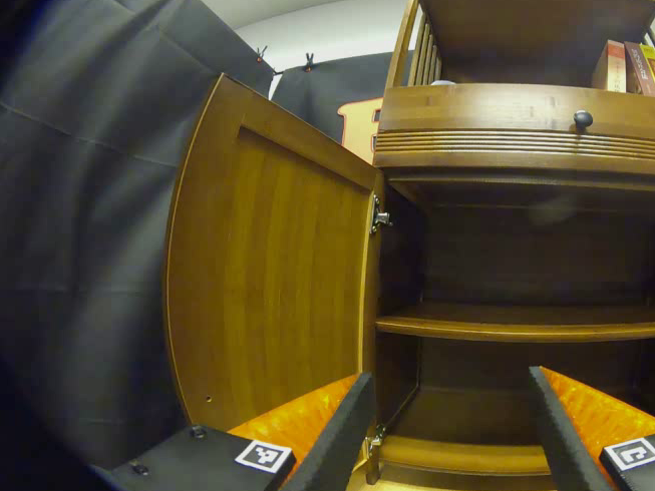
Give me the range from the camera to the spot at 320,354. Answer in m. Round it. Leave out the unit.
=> 0.35
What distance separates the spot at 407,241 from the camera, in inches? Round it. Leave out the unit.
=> 23
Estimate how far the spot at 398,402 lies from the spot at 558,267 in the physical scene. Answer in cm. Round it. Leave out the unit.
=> 49
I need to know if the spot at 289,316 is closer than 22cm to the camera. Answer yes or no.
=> no
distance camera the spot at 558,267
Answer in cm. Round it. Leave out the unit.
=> 58
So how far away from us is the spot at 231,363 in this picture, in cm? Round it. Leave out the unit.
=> 24
